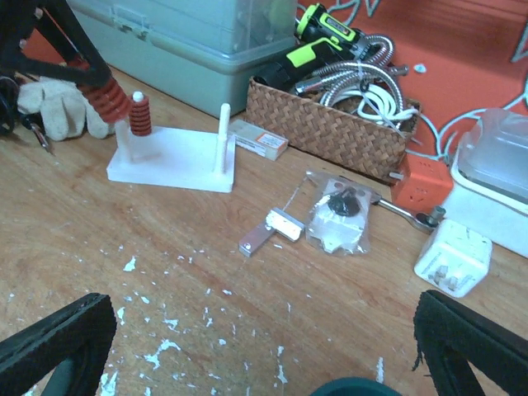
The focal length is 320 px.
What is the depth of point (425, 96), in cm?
56.7
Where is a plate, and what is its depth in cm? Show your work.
Location: (168, 161)
Edges: (117, 144), (234, 148)
Apparent size = √((234 - 117)² + (148 - 144)²) = 117 px
Physical size ≈ 16.2 cm
Depth = focal length · physical size / apparent size = 320 · 16.2 / 117 = 44.3 cm
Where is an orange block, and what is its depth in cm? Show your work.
Location: (421, 186)
Edges: (411, 212), (433, 160)
Apparent size = √((433 - 411)² + (212 - 160)²) = 56 px
Physical size ≈ 8.0 cm
Depth = focal length · physical size / apparent size = 320 · 8.0 / 56 = 45.7 cm
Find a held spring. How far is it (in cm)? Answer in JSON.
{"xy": [103, 99], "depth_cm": 25.3}
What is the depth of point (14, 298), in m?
0.275
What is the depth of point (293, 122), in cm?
50.0
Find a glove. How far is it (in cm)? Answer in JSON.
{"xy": [54, 107], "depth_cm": 44.5}
